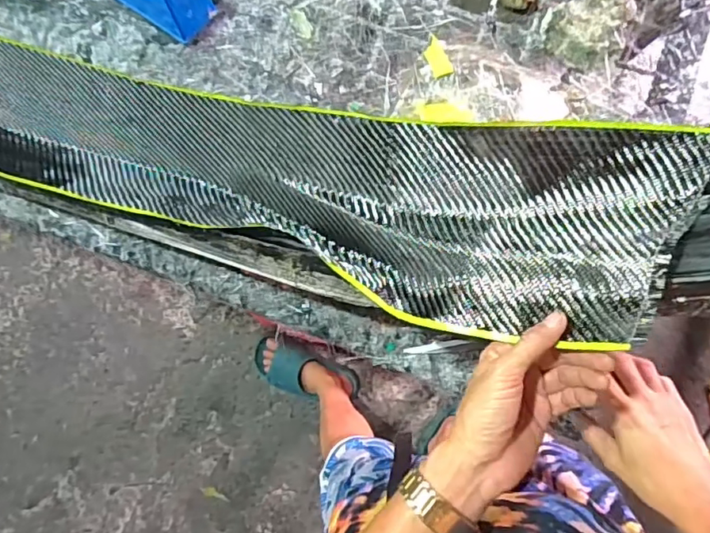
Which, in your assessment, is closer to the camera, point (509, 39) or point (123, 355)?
point (509, 39)

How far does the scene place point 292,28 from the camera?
0.631m

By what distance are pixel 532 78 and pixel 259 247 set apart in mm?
303

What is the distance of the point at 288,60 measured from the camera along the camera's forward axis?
626 mm

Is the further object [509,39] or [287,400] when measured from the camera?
[287,400]

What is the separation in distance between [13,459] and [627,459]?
1462mm

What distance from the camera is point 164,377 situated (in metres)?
1.407

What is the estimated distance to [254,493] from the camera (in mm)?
1390

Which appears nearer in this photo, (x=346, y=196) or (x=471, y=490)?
(x=471, y=490)

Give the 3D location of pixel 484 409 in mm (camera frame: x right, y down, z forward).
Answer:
(88, 96, 359)

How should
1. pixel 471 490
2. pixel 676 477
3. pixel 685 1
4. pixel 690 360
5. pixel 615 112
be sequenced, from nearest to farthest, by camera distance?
pixel 471 490
pixel 676 477
pixel 615 112
pixel 685 1
pixel 690 360

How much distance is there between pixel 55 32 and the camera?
643 mm

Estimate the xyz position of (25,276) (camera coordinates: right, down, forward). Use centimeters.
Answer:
(-81.2, 2.0, 143.1)

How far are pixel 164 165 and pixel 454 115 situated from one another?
0.303 meters

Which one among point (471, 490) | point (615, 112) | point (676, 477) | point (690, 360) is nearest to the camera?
point (471, 490)

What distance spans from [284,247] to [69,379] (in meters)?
1.153

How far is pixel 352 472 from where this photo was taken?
0.762m

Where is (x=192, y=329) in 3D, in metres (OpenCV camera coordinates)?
(-0.393, 0.152, 1.384)

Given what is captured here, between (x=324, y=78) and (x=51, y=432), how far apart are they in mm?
1216

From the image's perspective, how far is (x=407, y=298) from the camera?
0.458 meters

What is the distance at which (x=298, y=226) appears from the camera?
52.7 cm

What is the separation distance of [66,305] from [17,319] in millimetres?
115

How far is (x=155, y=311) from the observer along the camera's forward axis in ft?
4.635
